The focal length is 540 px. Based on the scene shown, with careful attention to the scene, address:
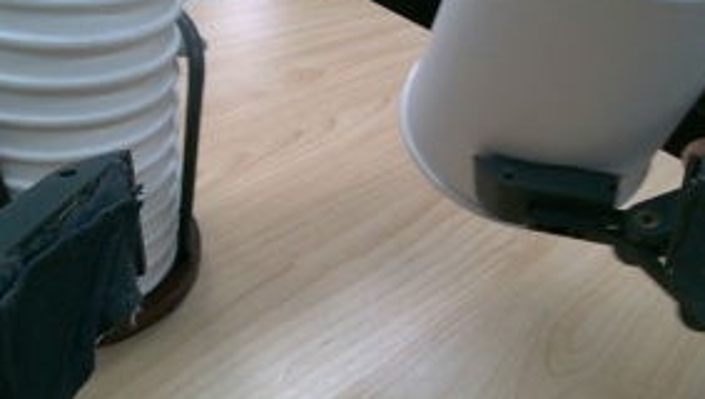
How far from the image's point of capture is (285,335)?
0.860 feet

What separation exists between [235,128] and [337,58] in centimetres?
15.2

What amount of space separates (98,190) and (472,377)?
0.222m

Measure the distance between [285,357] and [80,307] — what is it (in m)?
0.187

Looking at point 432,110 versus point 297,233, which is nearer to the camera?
point 432,110

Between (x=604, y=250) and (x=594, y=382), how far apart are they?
104mm

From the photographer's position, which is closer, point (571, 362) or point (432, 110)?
point (432, 110)

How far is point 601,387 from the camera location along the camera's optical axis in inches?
10.53

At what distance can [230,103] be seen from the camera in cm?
40.7

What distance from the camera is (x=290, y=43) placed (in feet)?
1.651

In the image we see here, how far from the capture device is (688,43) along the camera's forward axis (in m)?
0.122

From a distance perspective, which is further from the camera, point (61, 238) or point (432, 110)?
point (432, 110)

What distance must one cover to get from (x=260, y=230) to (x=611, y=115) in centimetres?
21.3

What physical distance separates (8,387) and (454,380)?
0.222 metres

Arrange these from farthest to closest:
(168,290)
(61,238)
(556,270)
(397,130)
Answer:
(397,130) → (556,270) → (168,290) → (61,238)

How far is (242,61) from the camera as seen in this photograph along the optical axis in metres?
0.463

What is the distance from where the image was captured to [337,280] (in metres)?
0.293

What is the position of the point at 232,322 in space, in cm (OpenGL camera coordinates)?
(-5.7, -5.9, -26.3)

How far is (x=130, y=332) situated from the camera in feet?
0.805

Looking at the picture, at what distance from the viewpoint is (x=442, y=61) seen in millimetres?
162

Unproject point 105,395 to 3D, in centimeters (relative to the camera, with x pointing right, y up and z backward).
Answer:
(-10.2, -8.1, -22.7)

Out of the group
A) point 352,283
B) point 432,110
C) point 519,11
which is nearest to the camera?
point 519,11

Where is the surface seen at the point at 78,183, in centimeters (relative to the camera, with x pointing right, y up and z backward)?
(-3.9, 0.2, -7.7)
